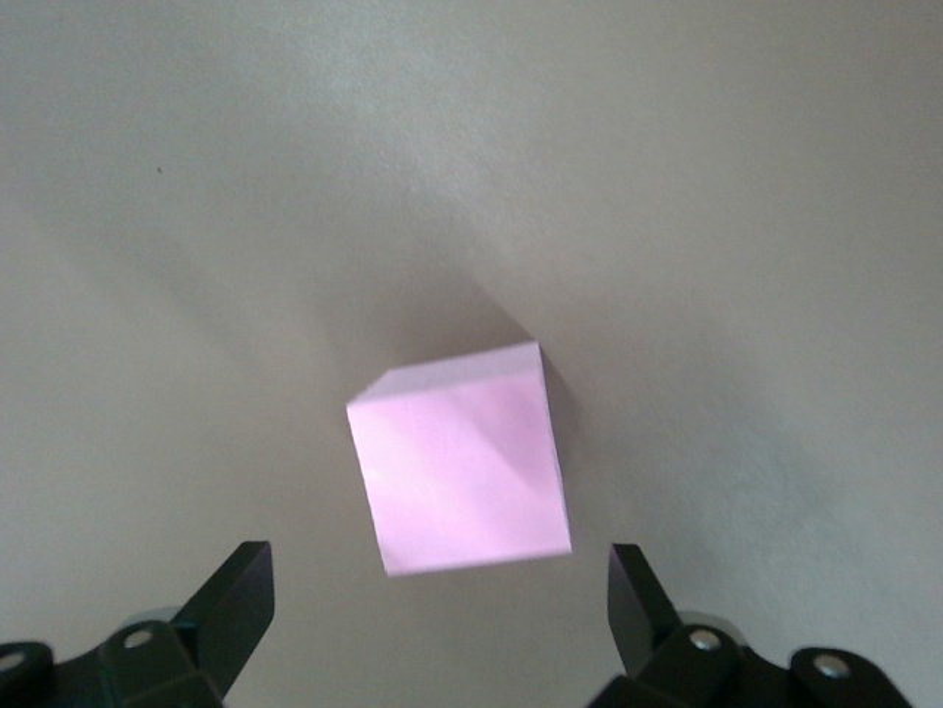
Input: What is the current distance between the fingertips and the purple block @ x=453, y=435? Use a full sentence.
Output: Right now, the purple block @ x=453, y=435 is 42 millimetres from the gripper tips.
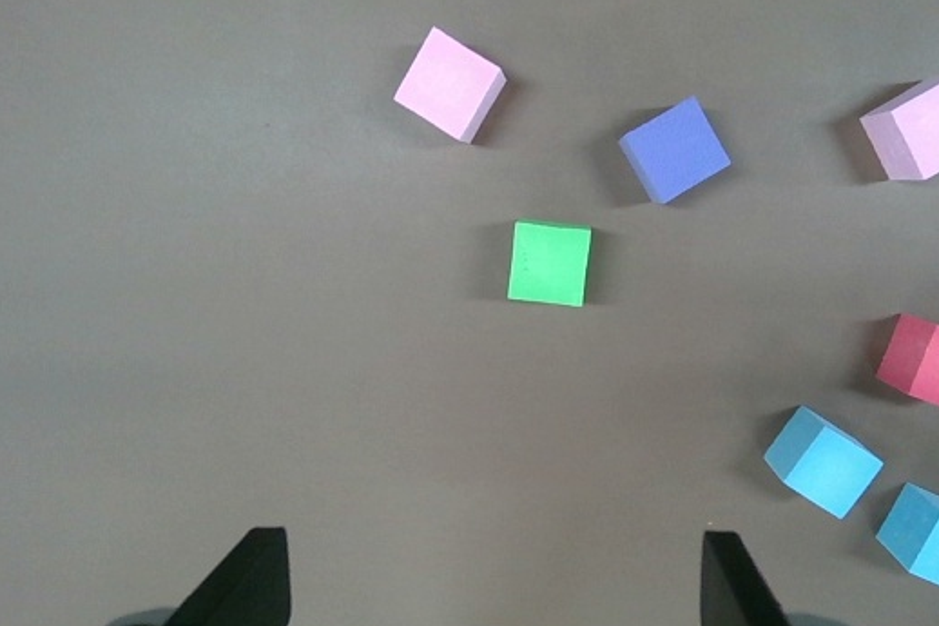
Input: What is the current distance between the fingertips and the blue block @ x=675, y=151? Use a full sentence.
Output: Right now, the blue block @ x=675, y=151 is 431 millimetres from the gripper tips.
